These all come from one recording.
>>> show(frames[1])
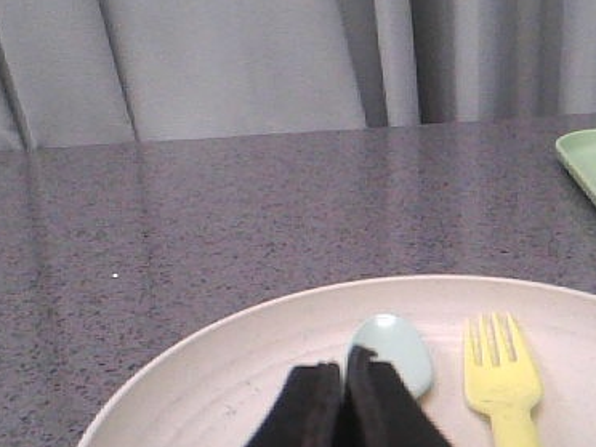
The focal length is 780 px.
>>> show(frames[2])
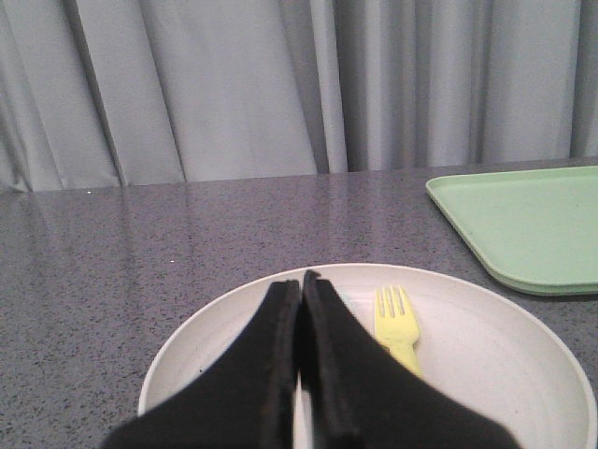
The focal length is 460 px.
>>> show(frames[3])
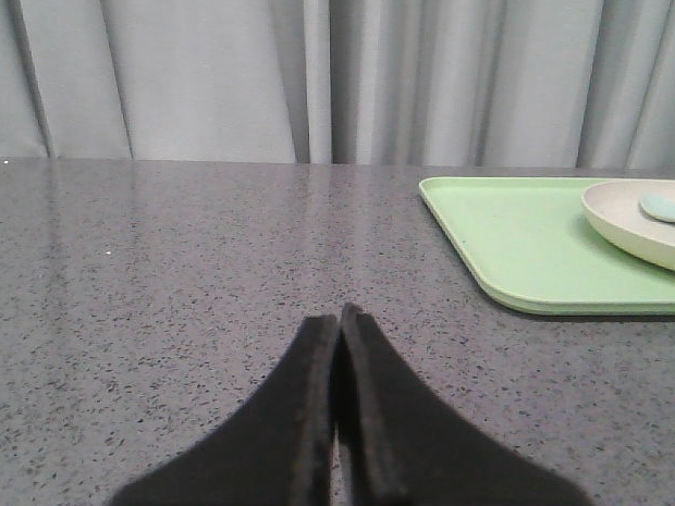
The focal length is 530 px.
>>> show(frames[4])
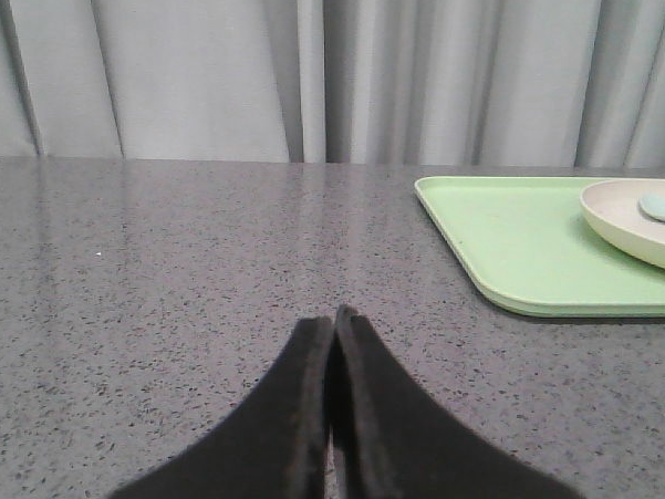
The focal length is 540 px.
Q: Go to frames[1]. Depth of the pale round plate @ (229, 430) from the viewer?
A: 26.8 cm.
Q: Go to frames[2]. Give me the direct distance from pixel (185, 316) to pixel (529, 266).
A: 25.7 cm.
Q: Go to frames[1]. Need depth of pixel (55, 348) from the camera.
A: 34.6 cm.
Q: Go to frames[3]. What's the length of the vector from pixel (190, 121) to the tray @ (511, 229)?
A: 39.0 cm.
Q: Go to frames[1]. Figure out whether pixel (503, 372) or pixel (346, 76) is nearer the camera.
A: Pixel (503, 372).
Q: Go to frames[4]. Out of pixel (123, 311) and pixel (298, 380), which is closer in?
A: Pixel (298, 380).
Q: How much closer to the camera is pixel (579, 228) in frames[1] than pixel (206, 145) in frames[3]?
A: 22.6 cm.
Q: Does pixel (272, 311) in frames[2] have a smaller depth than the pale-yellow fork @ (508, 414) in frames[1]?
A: Yep.
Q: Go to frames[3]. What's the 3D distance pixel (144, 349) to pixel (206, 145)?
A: 40.3 cm.
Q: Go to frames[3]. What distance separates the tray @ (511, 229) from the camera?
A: 45.0 cm.
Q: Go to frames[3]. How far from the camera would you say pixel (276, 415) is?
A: 7.7 cm.
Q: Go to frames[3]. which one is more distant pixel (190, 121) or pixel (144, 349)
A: Pixel (190, 121).
